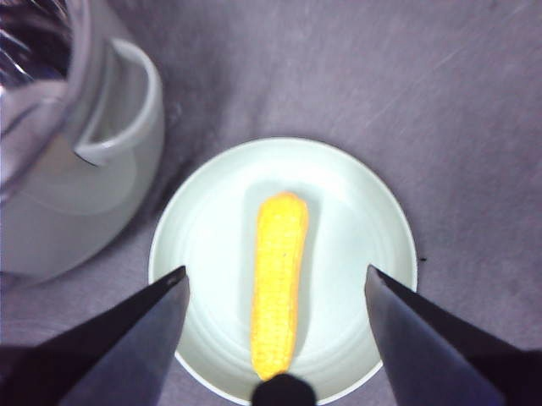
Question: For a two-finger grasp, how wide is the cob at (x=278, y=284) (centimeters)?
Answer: Roughly 3.3 cm.

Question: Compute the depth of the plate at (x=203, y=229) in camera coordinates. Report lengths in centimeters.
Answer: Roughly 31.7 cm.

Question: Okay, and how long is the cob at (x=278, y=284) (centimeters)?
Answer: Roughly 13.0 cm.

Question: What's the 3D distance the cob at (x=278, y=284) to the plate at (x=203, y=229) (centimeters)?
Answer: Roughly 8.5 cm.

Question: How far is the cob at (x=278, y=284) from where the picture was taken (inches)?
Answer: Roughly 10.6 in.

